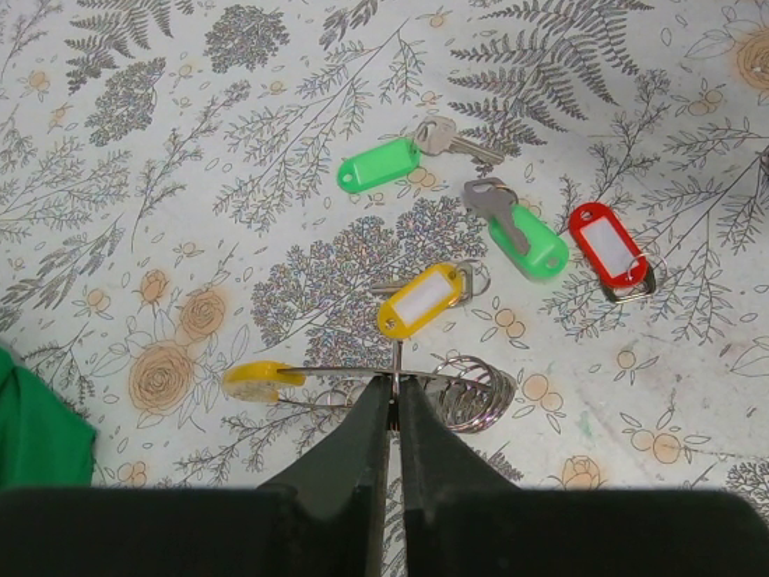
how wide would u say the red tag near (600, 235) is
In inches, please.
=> About 0.9 in, judging by the image.
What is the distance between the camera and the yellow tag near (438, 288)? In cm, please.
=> It's roughly 27.0 cm from the lens.
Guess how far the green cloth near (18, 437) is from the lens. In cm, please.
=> I'd estimate 27.8 cm.
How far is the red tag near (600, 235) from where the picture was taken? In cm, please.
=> I'd say 26.3 cm.
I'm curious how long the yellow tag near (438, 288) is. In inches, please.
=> My estimate is 1.9 in.
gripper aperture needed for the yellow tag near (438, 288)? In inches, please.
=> Around 0.8 in across.
